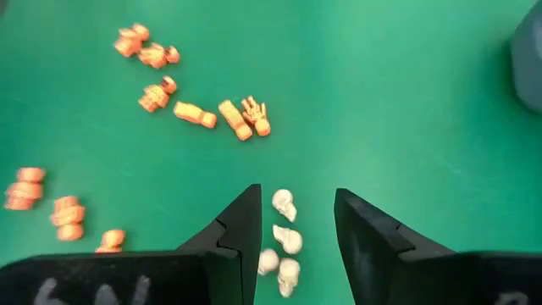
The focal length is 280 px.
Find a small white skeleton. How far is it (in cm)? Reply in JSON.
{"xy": [283, 197], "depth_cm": 21.7}
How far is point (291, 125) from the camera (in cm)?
24.0
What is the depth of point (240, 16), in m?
0.27
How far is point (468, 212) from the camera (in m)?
0.21
